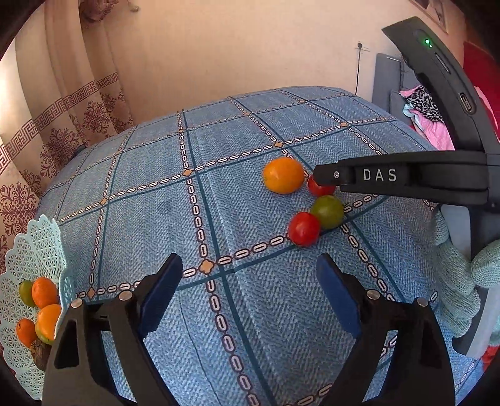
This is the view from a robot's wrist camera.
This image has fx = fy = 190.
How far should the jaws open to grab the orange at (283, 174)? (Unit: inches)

1.6 inches

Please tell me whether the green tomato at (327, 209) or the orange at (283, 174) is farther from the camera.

the orange

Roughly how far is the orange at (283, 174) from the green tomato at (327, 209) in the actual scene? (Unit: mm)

54 millimeters

